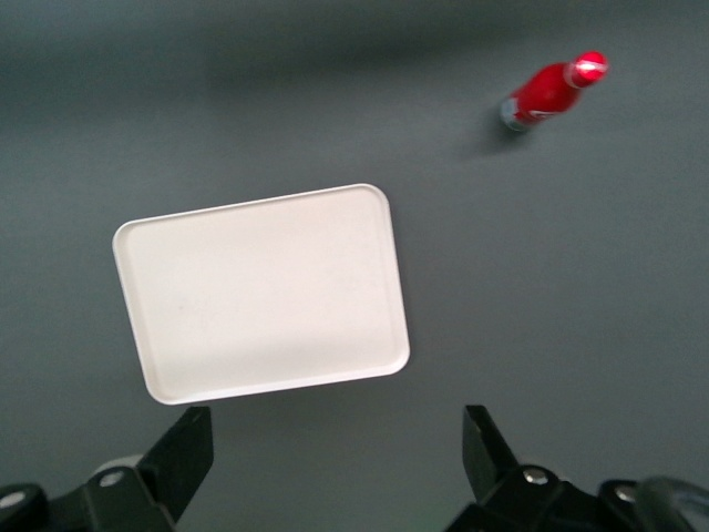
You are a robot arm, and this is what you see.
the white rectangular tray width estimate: 26.7 cm
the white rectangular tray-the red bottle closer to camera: The red bottle
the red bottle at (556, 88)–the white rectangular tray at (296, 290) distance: 39.4 cm
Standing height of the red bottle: 18.4 cm
